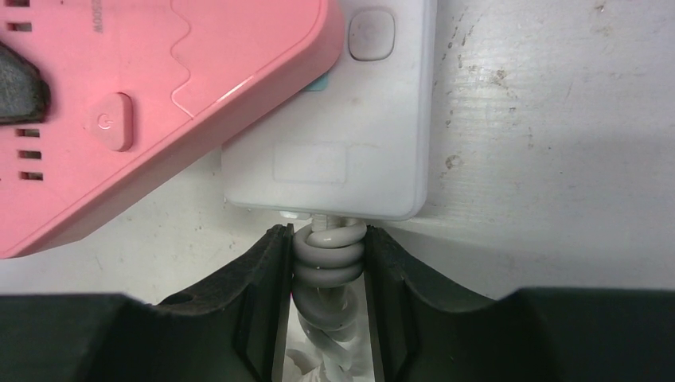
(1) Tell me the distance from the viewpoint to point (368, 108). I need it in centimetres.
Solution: 11.4 centimetres.
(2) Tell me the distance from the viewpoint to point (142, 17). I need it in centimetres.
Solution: 9.2 centimetres.
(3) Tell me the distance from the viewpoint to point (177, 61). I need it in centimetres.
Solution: 9.2 centimetres.
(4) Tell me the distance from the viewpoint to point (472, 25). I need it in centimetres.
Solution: 12.7 centimetres.
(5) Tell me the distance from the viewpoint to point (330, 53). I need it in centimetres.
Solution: 10.0 centimetres.
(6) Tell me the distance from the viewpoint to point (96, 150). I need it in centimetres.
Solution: 9.6 centimetres.
